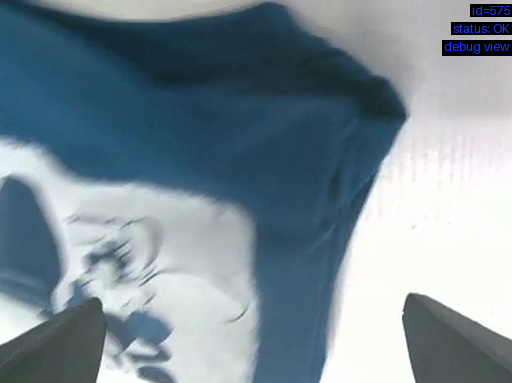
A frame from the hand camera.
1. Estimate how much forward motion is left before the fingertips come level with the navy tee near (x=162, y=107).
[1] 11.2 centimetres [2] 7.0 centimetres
1
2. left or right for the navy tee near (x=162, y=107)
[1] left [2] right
1
